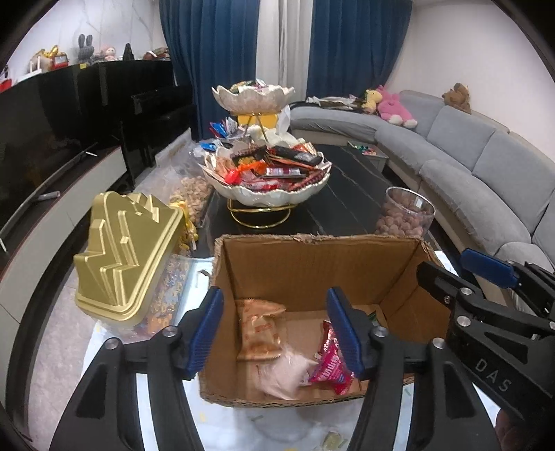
In this image, the depth of point (x=444, y=139) is roughly 127.3 cm.
In this image, the depth of the white scalloped two-tier snack bowl located at (x=271, y=194) is roughly 35.5 cm.
In this image, the depth of the pale orange bag located at (x=262, y=326) is roughly 23.8 cm.
In this image, the depth of the open brown cardboard box located at (x=312, y=271) is roughly 23.5 cm.
In this image, the depth of the pink foil packet located at (x=330, y=364) is roughly 20.4 cm.
In this image, the depth of point (x=226, y=260) is roughly 21.7 cm.
Seen from the camera, point (x=254, y=261) lies at a depth of 22.2 cm.
